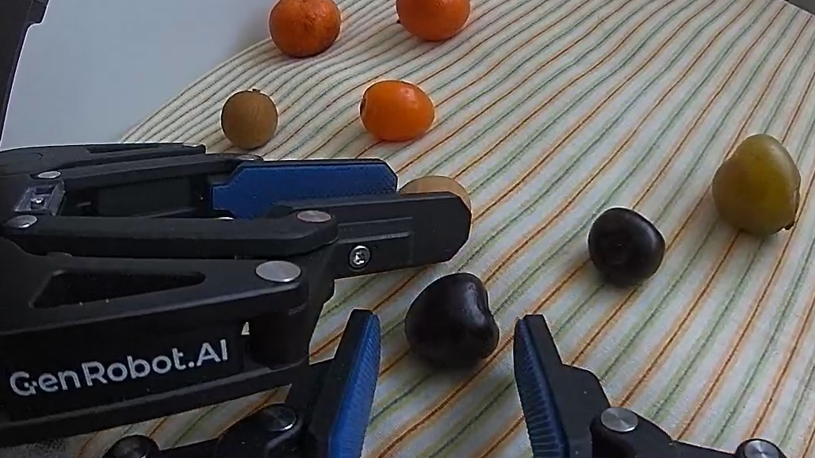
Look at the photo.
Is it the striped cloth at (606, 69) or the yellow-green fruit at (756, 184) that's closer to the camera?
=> the yellow-green fruit
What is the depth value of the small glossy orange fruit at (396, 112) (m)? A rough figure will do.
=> about 0.18 metres
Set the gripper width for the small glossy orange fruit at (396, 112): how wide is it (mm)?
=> about 29 millimetres
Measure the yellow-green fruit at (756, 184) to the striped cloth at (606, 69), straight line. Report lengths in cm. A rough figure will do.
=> about 10 centimetres
